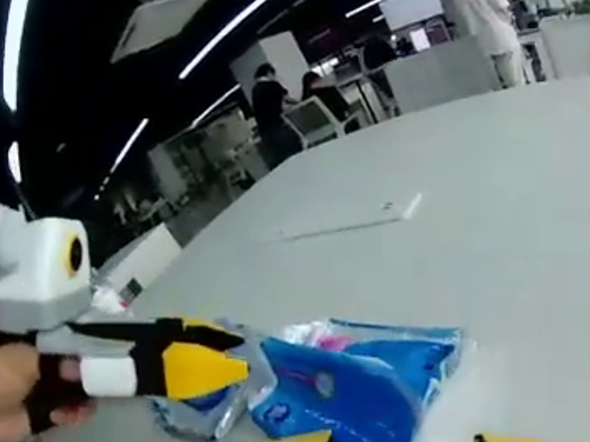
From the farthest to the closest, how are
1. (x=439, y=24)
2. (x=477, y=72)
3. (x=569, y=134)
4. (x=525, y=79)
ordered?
(x=439, y=24)
(x=525, y=79)
(x=477, y=72)
(x=569, y=134)

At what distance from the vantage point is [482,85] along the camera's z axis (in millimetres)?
1255

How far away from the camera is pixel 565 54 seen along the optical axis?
2.848ft

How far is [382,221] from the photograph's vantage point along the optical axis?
0.396 m

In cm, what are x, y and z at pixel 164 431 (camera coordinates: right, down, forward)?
(-14.6, 19.4, 28.8)

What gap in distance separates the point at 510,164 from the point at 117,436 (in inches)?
23.01

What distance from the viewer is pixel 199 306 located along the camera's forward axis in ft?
1.656

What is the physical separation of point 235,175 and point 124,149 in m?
2.454

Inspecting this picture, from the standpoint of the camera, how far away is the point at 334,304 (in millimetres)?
305

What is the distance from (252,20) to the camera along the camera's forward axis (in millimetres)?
5028

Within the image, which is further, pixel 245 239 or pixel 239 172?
pixel 239 172

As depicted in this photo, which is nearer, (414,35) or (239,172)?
(414,35)

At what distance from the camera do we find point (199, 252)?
0.810 meters

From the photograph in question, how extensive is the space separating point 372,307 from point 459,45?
1.411 metres

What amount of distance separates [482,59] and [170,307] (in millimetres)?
1428

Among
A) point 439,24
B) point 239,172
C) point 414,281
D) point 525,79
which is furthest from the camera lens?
point 239,172

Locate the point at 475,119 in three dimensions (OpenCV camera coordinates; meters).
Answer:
(0.325, -0.207, 0.583)

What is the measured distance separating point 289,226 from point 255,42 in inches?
239.82

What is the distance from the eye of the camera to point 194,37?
14.595 feet

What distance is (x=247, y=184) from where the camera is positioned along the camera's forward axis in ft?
15.814

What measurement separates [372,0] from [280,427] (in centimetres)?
576.6

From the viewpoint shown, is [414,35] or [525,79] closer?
[525,79]

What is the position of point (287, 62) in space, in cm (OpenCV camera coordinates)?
(-29.8, -280.8, 581.9)
